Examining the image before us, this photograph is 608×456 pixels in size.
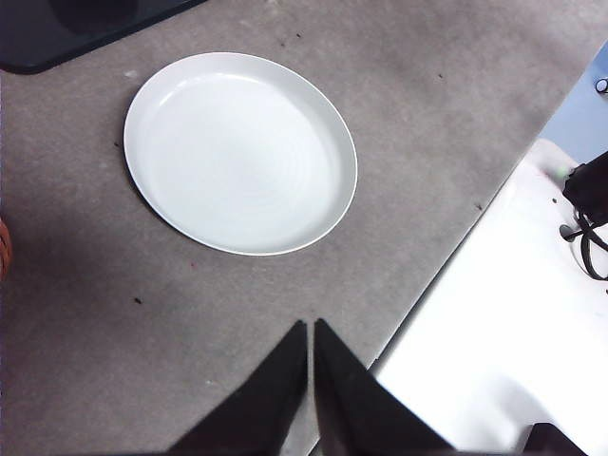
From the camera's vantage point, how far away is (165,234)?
0.313 m

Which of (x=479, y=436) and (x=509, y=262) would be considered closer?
(x=479, y=436)

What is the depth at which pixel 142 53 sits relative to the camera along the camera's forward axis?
1.204 feet

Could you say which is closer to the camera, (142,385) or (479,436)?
(142,385)

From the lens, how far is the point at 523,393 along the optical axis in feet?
1.193

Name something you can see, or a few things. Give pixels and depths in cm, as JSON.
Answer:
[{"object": "plate", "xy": [239, 153], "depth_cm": 35.7}]

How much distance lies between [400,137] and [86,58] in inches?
11.21

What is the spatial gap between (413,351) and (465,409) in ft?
0.194

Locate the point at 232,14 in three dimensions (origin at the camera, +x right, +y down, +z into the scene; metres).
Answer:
(-0.076, -0.206, 0.418)

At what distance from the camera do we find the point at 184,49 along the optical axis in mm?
383

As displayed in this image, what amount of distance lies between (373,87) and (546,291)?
0.262 m

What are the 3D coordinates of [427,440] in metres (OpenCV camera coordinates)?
(0.018, 0.034, 0.069)

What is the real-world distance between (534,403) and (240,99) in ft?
1.180

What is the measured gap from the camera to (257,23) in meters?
0.425

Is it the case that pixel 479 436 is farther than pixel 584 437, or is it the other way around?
pixel 584 437

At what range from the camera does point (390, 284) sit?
36.1 cm

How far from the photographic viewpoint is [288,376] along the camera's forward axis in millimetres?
89

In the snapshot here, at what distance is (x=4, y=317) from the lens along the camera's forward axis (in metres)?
0.261
